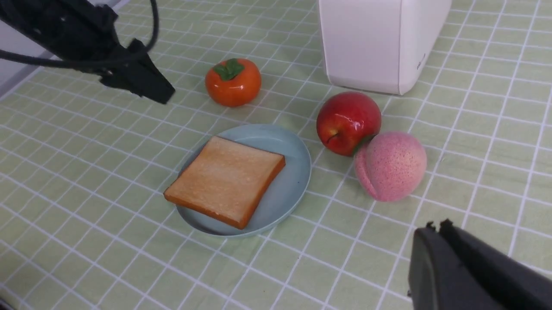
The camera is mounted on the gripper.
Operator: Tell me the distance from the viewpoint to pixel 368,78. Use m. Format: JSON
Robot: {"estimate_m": 0.539}
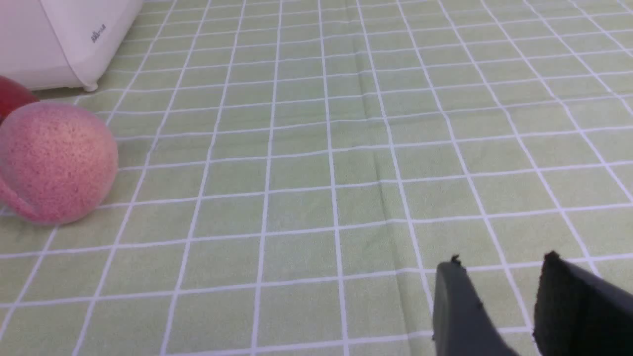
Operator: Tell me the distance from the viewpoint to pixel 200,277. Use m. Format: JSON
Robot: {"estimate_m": 0.270}
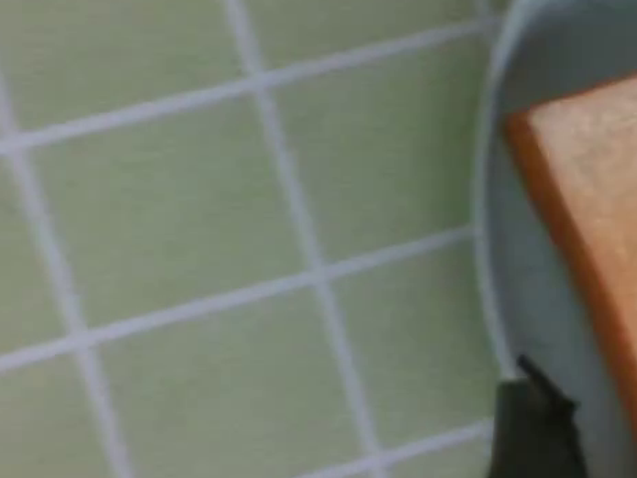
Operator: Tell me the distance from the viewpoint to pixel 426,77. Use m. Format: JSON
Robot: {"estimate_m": 0.255}
